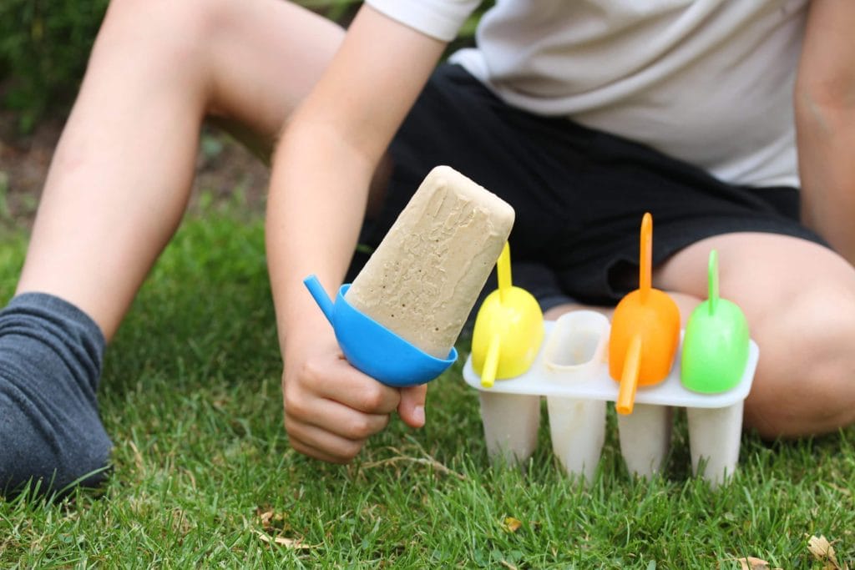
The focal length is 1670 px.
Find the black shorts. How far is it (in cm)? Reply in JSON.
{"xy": [569, 190], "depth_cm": 116.3}
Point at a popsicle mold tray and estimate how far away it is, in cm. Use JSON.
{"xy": [589, 400], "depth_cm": 93.3}
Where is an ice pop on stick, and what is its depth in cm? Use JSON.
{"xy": [433, 261], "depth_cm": 81.8}
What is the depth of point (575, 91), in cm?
113.9
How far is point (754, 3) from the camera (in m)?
1.078
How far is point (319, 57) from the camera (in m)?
1.157
